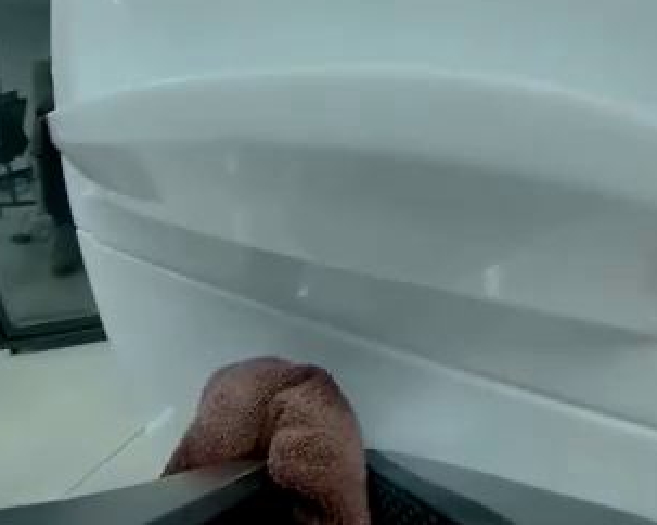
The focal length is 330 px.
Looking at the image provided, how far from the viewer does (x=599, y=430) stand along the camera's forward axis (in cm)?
6.6

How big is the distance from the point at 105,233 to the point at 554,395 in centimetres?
18.8

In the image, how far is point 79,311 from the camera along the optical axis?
2.010 feet

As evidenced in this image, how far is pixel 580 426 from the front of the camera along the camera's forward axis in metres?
0.068

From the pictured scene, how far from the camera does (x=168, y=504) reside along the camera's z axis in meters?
0.059

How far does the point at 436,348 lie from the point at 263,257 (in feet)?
0.181

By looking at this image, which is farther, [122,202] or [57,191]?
[57,191]

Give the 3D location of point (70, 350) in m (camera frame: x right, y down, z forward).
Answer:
(-0.576, 0.186, 0.604)

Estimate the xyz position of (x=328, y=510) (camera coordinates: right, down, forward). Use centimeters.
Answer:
(0.0, 6.5, 7.3)

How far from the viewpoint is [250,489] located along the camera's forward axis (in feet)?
0.231

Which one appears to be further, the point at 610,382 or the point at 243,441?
the point at 243,441

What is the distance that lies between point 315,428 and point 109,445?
1.790 ft

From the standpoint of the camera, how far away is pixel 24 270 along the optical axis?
529 mm

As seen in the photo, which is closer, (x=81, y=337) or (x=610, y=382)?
(x=610, y=382)

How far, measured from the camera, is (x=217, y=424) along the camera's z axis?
0.315 ft

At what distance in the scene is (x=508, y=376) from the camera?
7.4 centimetres

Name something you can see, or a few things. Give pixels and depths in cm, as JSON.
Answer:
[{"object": "dispenser", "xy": [499, 7], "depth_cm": 6.5}, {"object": "cloth", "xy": [293, 428], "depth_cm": 8.7}]

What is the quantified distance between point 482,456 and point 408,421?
1.03 inches
